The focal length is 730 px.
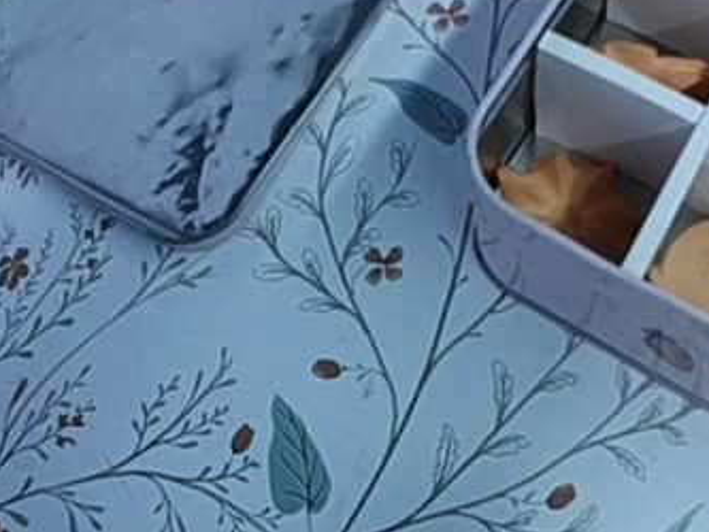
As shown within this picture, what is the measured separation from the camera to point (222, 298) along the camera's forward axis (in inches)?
8.30

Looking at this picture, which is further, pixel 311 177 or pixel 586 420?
pixel 311 177

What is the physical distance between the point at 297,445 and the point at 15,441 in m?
0.095

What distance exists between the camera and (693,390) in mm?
172

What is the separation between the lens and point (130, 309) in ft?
0.709

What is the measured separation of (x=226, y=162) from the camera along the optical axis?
22.2cm

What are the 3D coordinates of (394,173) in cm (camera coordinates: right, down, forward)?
(1.2, -2.7, 21.2)

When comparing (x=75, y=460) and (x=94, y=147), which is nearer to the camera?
(x=75, y=460)

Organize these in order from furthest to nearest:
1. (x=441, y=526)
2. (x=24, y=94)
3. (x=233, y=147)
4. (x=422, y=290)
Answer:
(x=24, y=94) > (x=233, y=147) > (x=422, y=290) > (x=441, y=526)

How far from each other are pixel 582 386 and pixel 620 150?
63 mm

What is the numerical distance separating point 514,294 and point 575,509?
60 millimetres

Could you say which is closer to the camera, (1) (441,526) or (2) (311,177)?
(1) (441,526)

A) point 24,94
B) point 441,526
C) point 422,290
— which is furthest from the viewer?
point 24,94

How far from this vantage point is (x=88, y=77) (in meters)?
0.245

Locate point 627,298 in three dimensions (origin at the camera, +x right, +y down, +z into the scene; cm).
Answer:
(5.6, 0.7, 14.2)

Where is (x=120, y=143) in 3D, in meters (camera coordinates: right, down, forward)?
(-0.079, -0.041, 0.233)

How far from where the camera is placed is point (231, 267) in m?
0.213

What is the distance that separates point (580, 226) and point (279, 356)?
89 millimetres

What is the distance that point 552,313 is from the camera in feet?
0.620

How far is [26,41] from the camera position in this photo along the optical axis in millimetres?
259

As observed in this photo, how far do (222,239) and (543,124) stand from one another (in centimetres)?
9.8

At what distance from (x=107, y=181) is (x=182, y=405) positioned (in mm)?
79

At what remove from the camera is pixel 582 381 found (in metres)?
0.182
